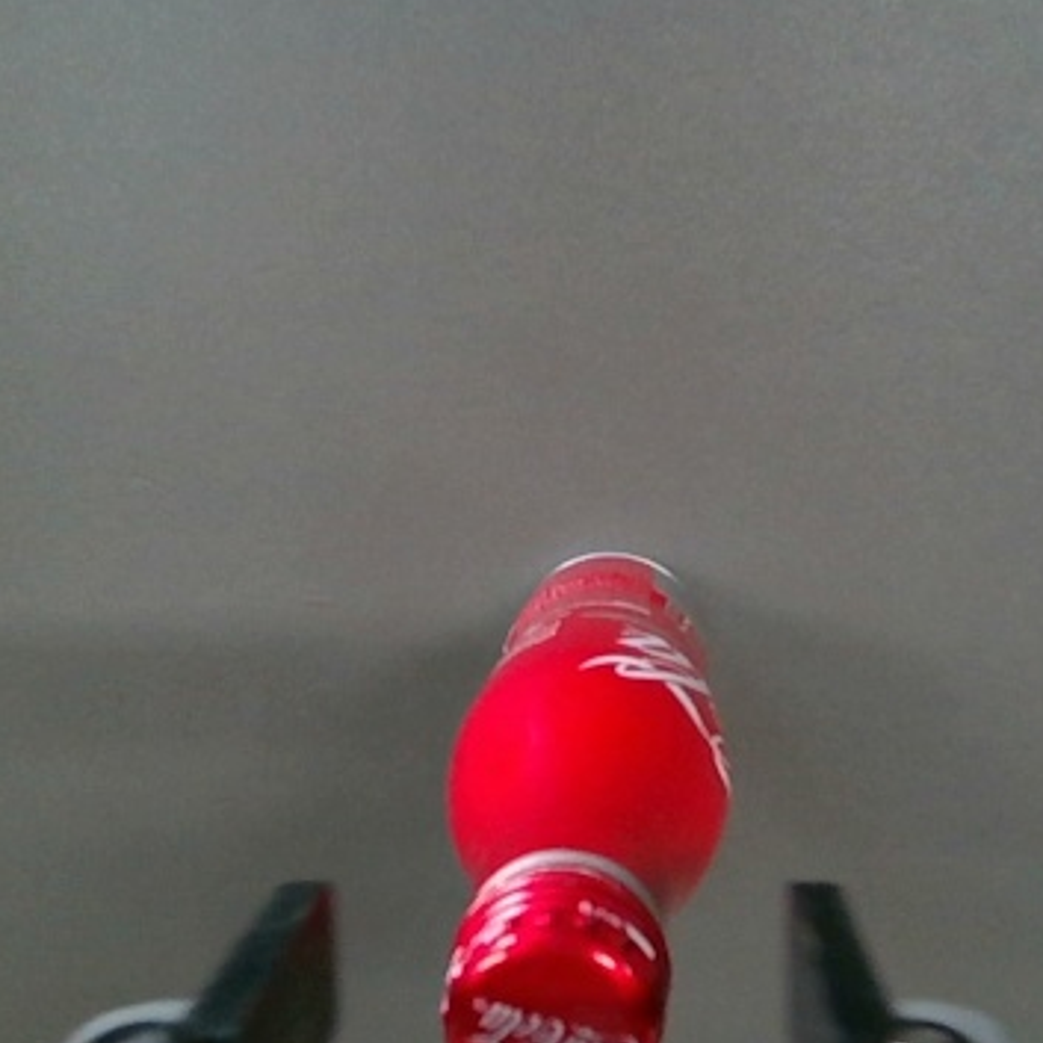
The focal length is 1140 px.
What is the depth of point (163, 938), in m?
0.328
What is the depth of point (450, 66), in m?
0.290
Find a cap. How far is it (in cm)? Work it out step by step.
Position in the image: (554, 1009)
Opposite edges: (447, 977), (662, 1016)
Apparent size = sqrt((662 - 447)^2 + (1016 - 977)^2) = 219 px
Actual size: about 2.5 cm
Depth = focal length * actual size / apparent size = 1140 * 2.5 / 219 = 13.0 cm
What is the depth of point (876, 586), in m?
0.308
